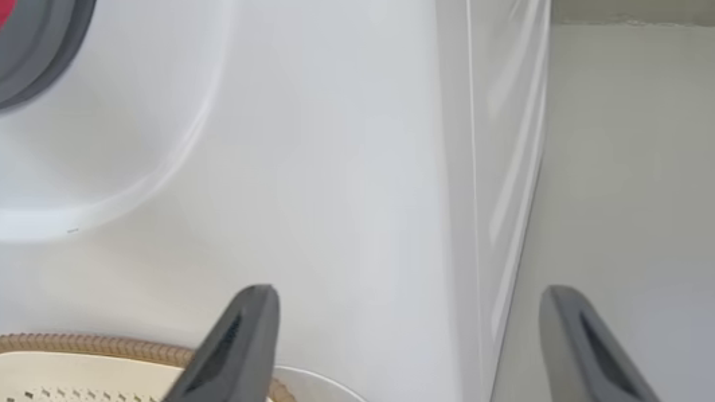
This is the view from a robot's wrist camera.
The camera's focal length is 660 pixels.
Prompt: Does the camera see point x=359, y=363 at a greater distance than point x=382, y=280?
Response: Yes.

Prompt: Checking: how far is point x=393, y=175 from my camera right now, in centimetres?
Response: About 29.1 centimeters.

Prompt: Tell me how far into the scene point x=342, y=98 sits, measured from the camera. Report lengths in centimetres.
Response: About 27.4 centimeters.

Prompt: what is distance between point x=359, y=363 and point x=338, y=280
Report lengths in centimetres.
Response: About 7.3 centimeters.

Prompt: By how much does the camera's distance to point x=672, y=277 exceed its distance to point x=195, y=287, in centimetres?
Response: About 21.6 centimeters.

